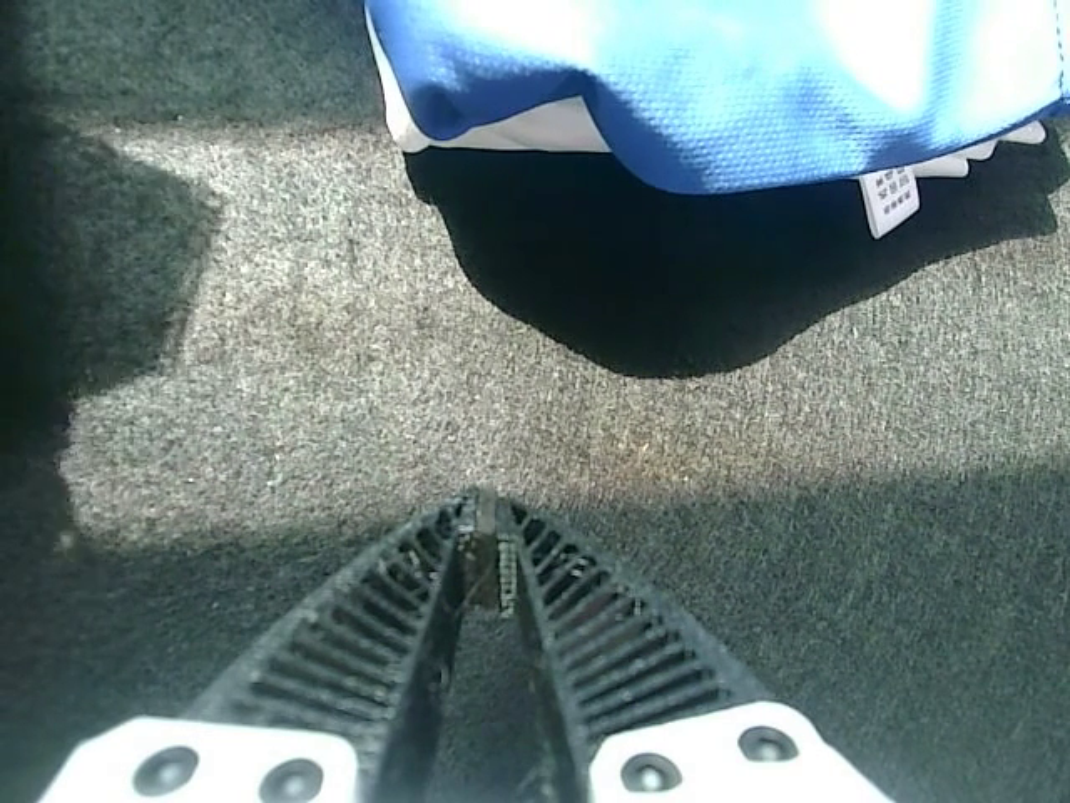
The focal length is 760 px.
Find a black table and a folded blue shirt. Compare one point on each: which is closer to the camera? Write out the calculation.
Black table: pixel (253, 301), depth ≈ 16.1 cm
Folded blue shirt: pixel (703, 86), depth ≈ 13.4 cm
Compare the depths: 13.4 < 16.1
Answer: folded blue shirt
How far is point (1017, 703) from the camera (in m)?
0.174
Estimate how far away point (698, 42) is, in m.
0.133
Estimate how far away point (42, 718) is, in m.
0.136
